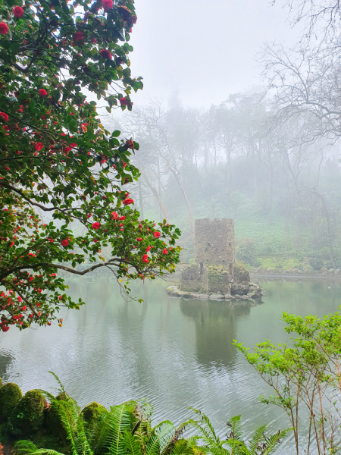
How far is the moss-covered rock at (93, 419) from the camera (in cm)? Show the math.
Edges: (106, 408), (85, 432)
Physical size ~ 27.7 cm
Size in pixels = sqrt((106 - 85)**2 + (432 - 408)**2) = 32 px
Focal length ~ 310 px
Depth = focal length * physical size / size in pixels = 310 * 27.7 / 32 = 268.3 cm
